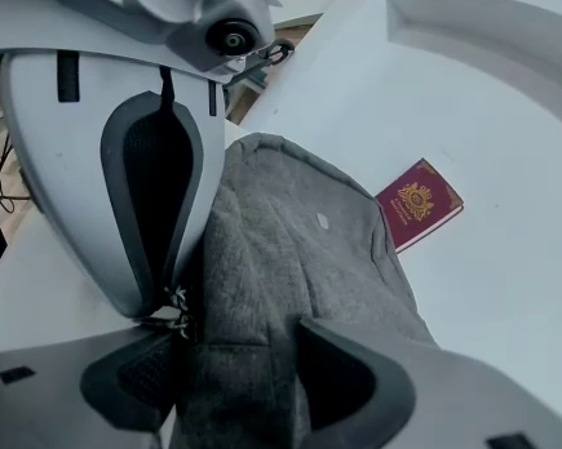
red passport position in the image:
(417,205)
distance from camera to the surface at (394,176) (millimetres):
528
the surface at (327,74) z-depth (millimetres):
721
